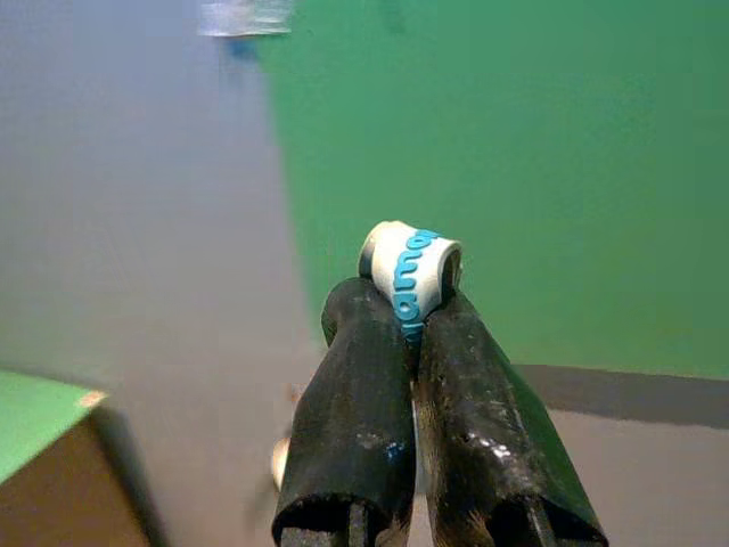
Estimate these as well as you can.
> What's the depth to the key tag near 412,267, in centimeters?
The depth is 8.3 centimeters.
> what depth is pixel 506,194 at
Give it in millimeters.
Roughly 306 millimeters.
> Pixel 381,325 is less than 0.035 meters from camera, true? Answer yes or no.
no
